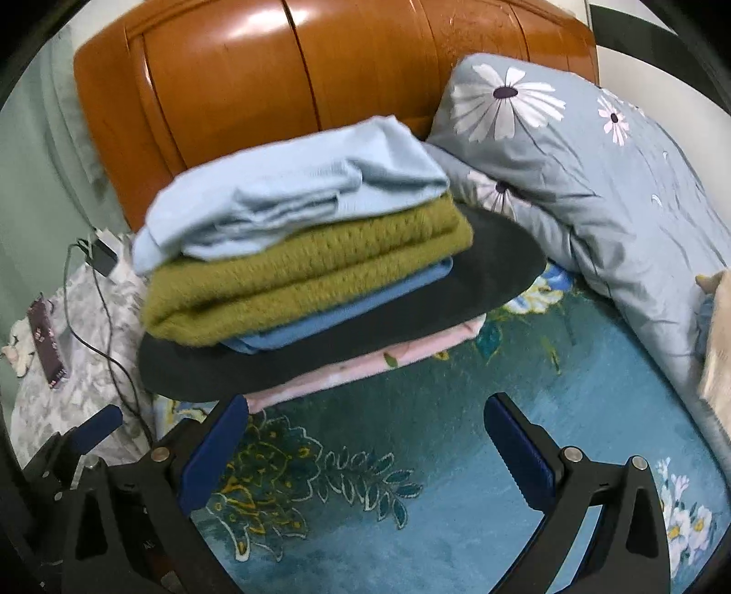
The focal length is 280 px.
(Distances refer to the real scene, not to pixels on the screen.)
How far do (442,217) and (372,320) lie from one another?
98 mm

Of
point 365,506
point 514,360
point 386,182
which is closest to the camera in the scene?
point 386,182

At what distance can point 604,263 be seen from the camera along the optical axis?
0.898 ft

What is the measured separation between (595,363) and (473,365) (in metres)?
0.17

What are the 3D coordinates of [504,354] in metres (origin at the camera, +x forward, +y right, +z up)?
(0.288, 0.158, -0.046)

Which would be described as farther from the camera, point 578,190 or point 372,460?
point 578,190

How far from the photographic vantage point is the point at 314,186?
16.1 centimetres

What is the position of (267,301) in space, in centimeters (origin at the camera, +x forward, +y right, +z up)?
(18.4, -6.7, 0.9)

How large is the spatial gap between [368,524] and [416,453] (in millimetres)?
82

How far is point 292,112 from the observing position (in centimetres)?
39.9

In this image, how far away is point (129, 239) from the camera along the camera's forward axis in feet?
1.33

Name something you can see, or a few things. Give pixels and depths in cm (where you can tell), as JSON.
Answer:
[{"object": "pale blue garment", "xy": [292, 191], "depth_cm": 15.8}, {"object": "grey-blue daisy quilt", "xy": [593, 191]}, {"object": "olive green knit", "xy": [301, 274], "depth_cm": 18.1}, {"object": "orange wooden headboard", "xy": [320, 68]}]

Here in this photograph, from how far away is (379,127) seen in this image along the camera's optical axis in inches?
8.38

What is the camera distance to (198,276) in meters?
0.16

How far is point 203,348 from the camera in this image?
0.22m

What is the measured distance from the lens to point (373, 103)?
1.440ft

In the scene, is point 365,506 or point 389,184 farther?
point 365,506

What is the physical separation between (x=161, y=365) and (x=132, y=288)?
0.25m
